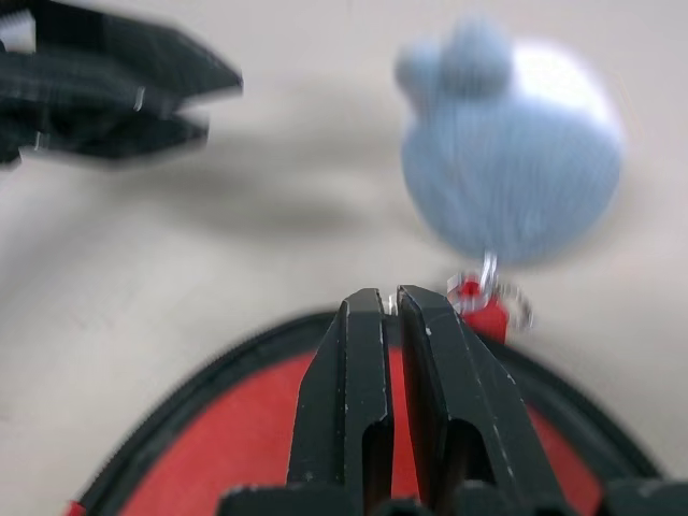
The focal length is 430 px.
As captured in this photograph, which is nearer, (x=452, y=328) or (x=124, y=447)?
(x=452, y=328)

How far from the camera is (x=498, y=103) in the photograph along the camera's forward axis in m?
0.13

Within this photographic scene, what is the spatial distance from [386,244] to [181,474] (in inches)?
4.70

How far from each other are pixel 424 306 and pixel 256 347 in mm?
93

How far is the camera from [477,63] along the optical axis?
12.2cm

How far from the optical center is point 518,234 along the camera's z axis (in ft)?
0.48

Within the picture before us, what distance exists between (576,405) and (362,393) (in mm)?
101

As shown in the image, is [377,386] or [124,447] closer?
[377,386]

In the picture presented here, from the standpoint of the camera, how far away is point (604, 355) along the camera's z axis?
14.8 centimetres

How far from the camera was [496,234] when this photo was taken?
0.15 metres

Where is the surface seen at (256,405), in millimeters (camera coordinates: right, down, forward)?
(-28, 52, 147)

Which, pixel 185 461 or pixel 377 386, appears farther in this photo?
pixel 185 461

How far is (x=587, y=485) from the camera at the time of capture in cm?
11.9

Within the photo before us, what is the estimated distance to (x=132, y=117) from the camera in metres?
0.12

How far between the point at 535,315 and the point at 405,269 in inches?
2.11

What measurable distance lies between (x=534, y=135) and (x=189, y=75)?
0.12m

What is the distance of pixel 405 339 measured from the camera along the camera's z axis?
0.09 m

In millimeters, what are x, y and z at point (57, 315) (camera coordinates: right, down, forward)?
(-140, 29, 209)

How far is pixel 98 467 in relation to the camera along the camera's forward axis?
16.3cm

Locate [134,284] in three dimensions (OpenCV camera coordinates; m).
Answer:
(-0.102, 0.013, 0.211)

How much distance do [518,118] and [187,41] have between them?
0.12 m
